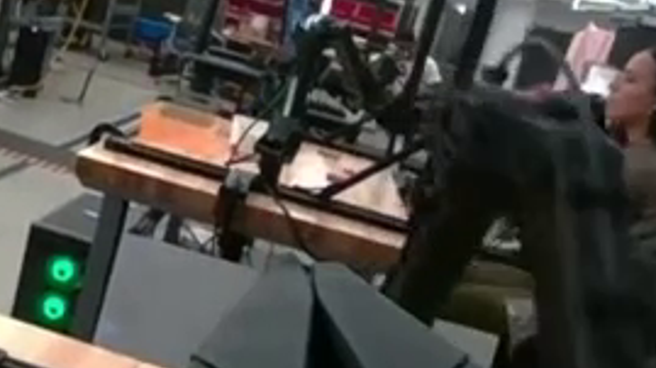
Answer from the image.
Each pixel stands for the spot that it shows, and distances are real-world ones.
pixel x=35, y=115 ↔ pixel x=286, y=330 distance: 5.70 m.
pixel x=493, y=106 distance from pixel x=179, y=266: 1.23 m.
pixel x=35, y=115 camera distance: 5.37 m.
